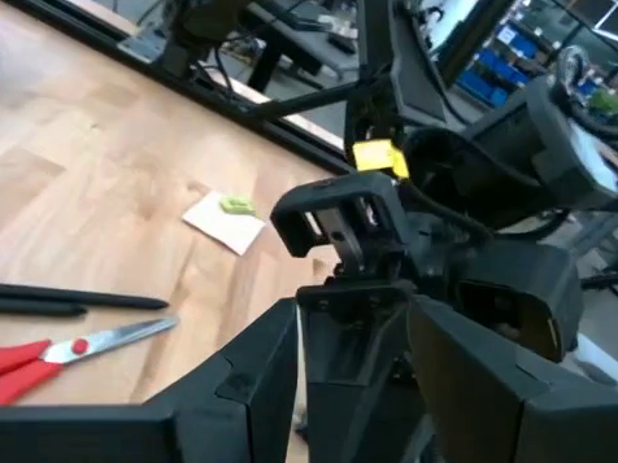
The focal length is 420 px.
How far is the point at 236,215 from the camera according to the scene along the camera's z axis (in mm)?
494

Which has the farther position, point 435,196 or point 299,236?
point 435,196

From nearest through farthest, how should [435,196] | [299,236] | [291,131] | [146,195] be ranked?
[299,236] → [435,196] → [146,195] → [291,131]

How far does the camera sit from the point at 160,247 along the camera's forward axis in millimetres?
399

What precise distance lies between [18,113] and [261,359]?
48.7 cm

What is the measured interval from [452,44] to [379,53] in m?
0.370

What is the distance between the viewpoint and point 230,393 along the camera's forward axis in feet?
0.198

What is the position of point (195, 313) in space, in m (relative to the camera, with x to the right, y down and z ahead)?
(-0.099, 0.071, 0.365)

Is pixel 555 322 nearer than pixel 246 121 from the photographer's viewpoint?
Yes

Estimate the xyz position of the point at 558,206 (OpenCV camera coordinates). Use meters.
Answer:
(0.129, -0.013, 0.215)

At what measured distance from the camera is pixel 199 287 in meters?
0.388

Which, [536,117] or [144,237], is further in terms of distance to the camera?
[144,237]

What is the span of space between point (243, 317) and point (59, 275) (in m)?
0.155

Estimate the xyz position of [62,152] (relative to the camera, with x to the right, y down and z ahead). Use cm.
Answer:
(-25.0, -8.0, 42.6)

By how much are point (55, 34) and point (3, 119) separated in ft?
0.799

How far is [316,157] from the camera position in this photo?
720mm

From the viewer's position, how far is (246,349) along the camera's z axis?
75 millimetres

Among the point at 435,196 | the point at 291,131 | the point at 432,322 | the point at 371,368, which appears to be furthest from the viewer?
the point at 291,131

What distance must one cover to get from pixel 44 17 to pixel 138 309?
508 mm

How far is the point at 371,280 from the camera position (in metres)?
0.180

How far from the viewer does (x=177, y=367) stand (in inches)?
12.46

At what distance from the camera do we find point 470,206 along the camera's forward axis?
0.781 feet
